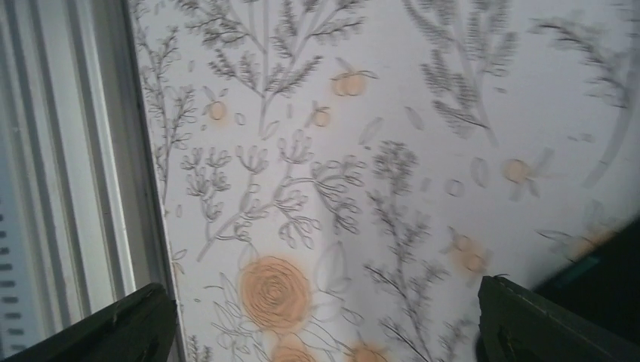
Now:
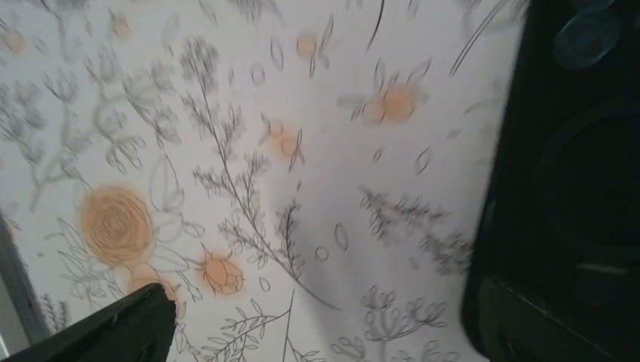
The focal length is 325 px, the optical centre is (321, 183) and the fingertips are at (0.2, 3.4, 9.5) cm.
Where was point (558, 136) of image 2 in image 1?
out of view
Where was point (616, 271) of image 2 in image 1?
out of view
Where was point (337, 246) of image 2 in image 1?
out of view
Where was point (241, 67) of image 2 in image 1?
[438, 177]
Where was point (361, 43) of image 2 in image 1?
[579, 180]
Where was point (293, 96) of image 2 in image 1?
[489, 216]
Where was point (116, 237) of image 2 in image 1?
[272, 304]
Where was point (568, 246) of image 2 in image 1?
out of view
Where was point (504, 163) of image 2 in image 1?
out of view
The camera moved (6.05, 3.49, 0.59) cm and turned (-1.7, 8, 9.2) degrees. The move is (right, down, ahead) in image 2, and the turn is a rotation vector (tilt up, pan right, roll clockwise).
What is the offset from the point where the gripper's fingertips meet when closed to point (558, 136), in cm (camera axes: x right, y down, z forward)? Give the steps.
Match in image 1: out of view, so can't triangulate
Depth by eye ~ 10.8 cm
Right of the camera = (x - centre x) * depth / focal length = (558 - 321) * 10.8 / 325 = 7.9 cm
Down from the camera = (y - centre y) * depth / focal length = (136 - 183) * 10.8 / 325 = -1.6 cm
Offset = (right, down, depth) - fingertips = (7.9, -1.6, 10.8) - (0.2, 3.4, 9.5) = (7.7, -5.0, 1.3) cm
Would the fingertips close on that exact spot? no
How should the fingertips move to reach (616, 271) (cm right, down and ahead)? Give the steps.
Match in image 1: out of view, so can't triangulate
Depth by eye ~ 11.0 cm
Right of the camera = (x - centre x) * depth / focal length = (616 - 321) * 11.0 / 325 = 10.0 cm
Down from the camera = (y - centre y) * depth / focal length = (271 - 183) * 11.0 / 325 = 3.0 cm
Offset = (right, down, depth) - fingertips = (10.0, 3.0, 11.0) - (0.2, 3.4, 9.5) = (9.8, -0.4, 1.5) cm
Would the fingertips close on that exact spot? no
